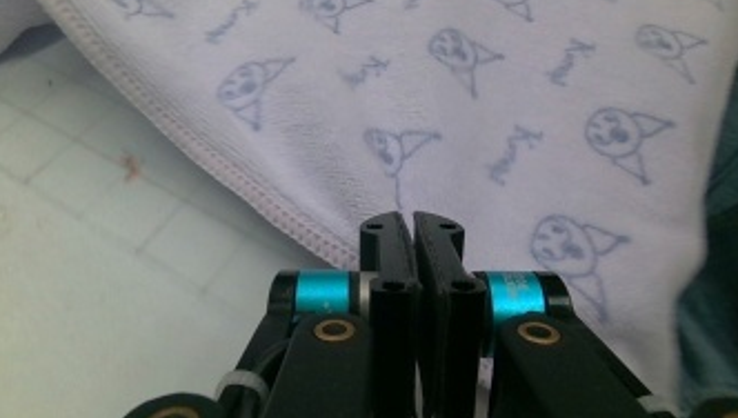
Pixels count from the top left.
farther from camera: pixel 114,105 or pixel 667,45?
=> pixel 667,45
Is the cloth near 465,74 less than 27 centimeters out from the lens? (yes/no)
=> yes
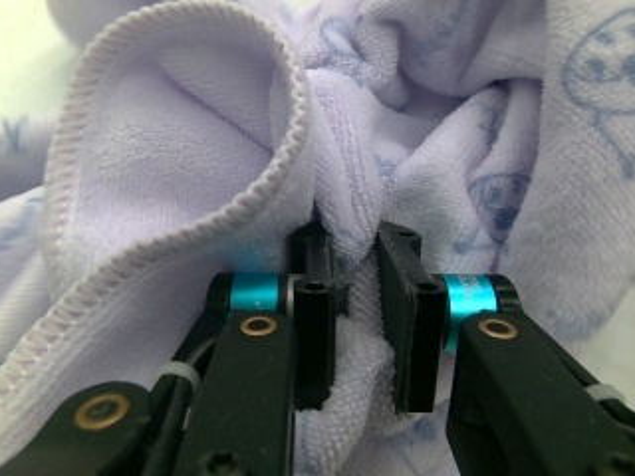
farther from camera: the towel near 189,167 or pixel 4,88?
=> pixel 4,88
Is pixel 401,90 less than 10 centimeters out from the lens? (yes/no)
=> no
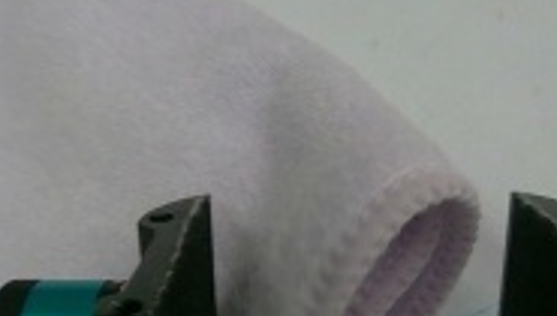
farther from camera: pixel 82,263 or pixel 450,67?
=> pixel 450,67
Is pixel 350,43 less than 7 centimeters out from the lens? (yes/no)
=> no
